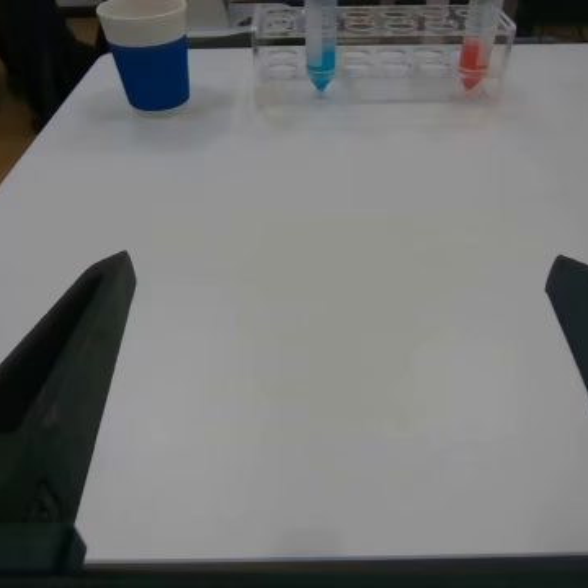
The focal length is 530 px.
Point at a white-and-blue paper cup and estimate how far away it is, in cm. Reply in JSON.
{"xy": [142, 23], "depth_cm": 43.6}
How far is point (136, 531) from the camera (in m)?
0.221
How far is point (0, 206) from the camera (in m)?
0.395
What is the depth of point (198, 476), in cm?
23.8
